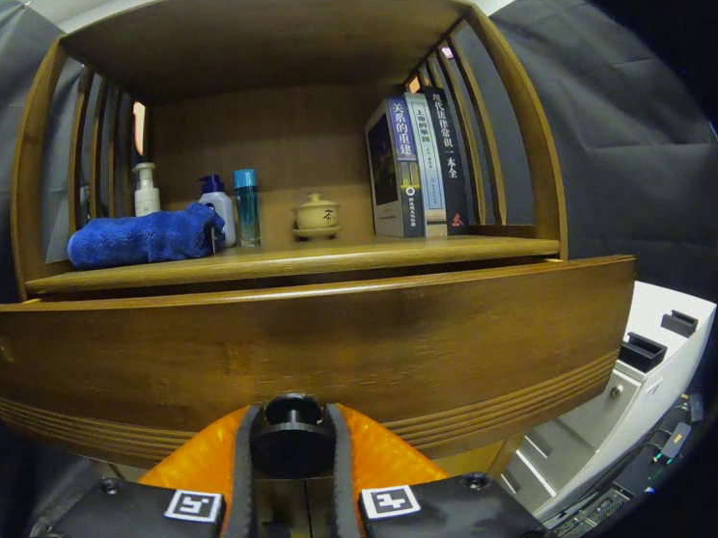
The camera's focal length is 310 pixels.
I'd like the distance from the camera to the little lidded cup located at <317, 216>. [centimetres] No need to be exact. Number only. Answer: 52
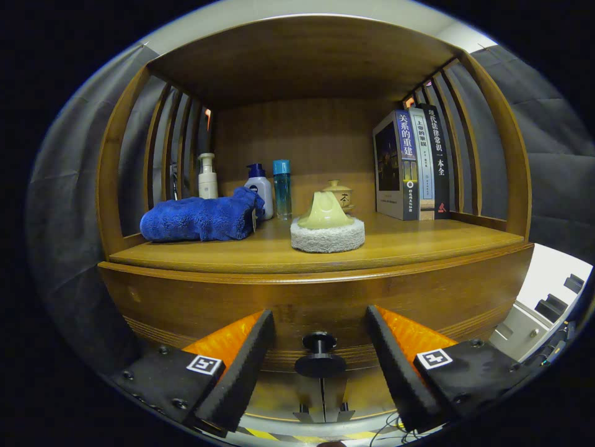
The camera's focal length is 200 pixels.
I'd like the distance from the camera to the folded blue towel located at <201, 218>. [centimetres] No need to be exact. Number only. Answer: 25
